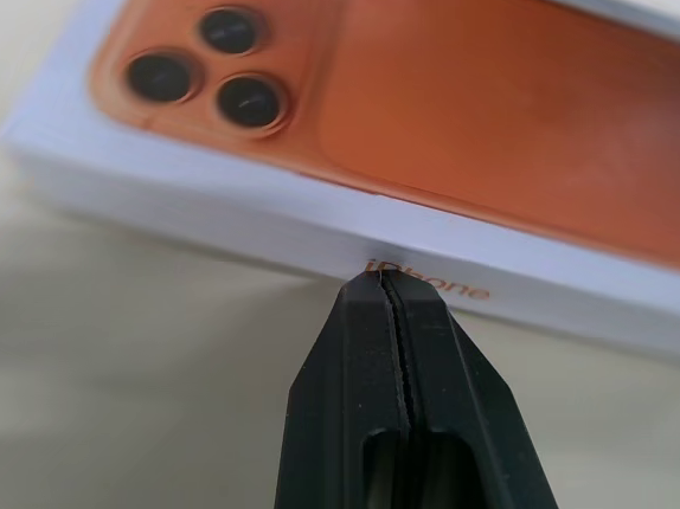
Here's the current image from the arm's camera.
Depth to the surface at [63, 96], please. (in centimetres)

Roughly 8.2 centimetres.

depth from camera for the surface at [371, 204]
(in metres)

Roughly 0.084 metres.

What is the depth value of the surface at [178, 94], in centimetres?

Roughly 8.6 centimetres.

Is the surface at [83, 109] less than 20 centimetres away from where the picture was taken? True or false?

True.

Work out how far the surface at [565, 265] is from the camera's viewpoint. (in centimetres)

Roughly 8.7 centimetres.

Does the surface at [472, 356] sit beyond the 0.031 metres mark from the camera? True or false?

True.

